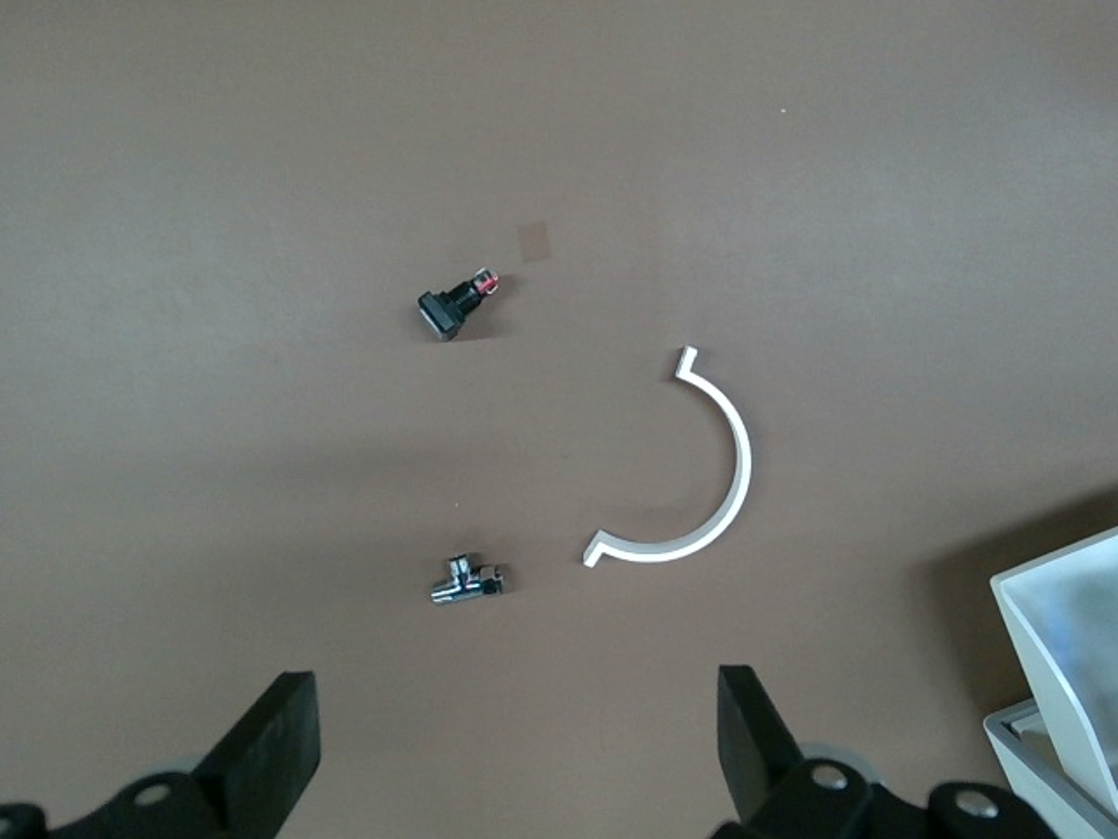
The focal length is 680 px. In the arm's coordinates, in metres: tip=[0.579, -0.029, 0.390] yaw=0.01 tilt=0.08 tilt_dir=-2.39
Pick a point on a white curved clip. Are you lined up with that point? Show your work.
White curved clip: pixel (638, 551)
Going straight down, the gripper lands at: (580, 434)
Gap right in the image ≈ 0.046 m
Gap up in the image ≈ -0.095 m
Image right, in the arm's axes = (cos(yaw), sin(yaw)) = (cos(0.01), sin(0.01)) = (1.000, 0.010)
Image up, in the arm's axes = (-sin(yaw), cos(yaw)) = (-0.010, 1.000)
Move = gap right × image right + gap up × image up = 0.046 × (1.000, 0.010) + (-0.095) × (-0.010, 1.000) = (0.047, -0.095) m
Target = tip + move = (0.579, -0.029) + (0.047, -0.095) = (0.626, -0.124) m
Length of the move = √(0.047² + (-0.095)²) = 0.106 m
Lined up (within 0.02 m)? 0.106 ≥ 0.02, so no
